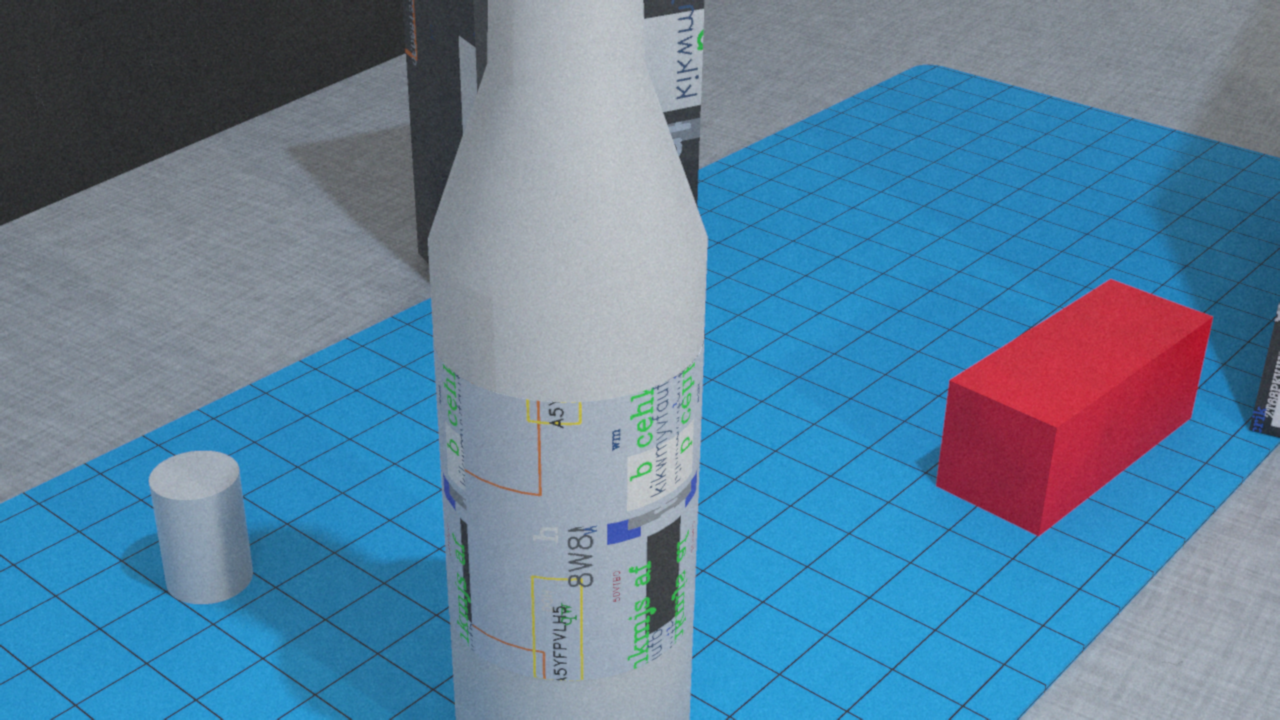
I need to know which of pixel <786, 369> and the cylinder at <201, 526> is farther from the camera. Pixel <786, 369>.
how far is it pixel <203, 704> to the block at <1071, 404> 26.0 centimetres.
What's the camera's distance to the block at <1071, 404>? 48.2 centimetres.
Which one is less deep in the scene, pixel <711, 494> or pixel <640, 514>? Pixel <640, 514>.
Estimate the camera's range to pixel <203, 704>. 42.2 centimetres.
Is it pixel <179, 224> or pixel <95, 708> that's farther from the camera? Pixel <179, 224>.
